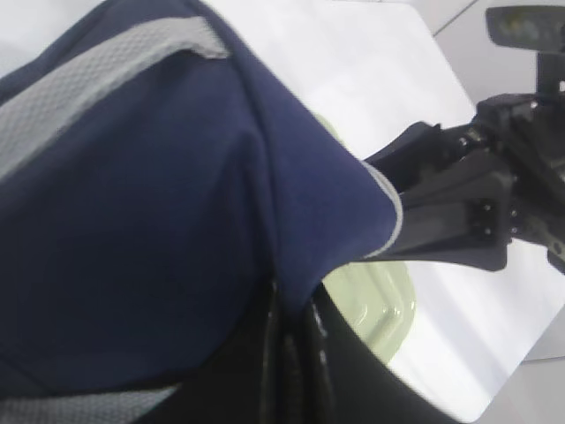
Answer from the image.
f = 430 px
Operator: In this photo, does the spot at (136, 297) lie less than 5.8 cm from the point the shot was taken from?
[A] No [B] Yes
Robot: A
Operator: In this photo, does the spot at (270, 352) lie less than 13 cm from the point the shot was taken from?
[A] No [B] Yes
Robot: B
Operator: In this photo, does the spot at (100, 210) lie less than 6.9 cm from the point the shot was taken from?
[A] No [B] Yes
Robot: A
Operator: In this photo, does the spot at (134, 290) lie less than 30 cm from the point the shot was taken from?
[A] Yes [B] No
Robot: A
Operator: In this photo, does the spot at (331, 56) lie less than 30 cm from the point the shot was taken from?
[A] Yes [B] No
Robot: B
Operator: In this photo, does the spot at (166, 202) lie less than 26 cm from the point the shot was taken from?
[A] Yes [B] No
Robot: A
